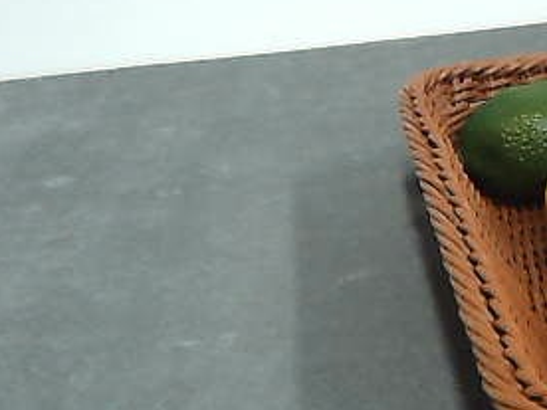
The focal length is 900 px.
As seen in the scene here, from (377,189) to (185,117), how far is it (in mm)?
184

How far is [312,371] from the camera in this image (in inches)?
13.60

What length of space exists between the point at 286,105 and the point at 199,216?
0.16m

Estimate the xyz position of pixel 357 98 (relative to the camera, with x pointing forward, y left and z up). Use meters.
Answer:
(0.614, -0.057, 0.072)

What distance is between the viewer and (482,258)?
0.919ft

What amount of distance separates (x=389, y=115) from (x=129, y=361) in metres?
0.27

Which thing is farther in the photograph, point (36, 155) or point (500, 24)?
point (500, 24)

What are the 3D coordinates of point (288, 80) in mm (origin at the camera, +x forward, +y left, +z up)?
(666, -11, 89)

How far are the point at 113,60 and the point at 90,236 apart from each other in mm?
280

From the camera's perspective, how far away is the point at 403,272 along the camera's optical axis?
1.318 ft

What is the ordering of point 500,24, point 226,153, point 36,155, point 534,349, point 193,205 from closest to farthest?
point 534,349 → point 193,205 → point 226,153 → point 36,155 → point 500,24

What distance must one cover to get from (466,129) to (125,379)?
19.4 cm

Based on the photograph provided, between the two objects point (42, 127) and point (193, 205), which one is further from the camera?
point (42, 127)

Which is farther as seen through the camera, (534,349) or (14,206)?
(14,206)

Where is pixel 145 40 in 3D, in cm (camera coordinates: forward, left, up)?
(71.9, 9.5, 12.3)

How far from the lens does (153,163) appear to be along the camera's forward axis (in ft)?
1.81

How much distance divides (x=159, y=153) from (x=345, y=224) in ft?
0.53

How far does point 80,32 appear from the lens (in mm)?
717

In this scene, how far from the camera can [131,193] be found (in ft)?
1.71

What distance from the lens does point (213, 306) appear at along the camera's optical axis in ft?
1.31

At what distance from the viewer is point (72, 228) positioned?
48.8 centimetres

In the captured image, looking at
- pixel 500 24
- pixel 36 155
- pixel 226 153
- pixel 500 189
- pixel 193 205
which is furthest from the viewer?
pixel 500 24

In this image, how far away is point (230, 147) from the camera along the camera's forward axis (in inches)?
22.06
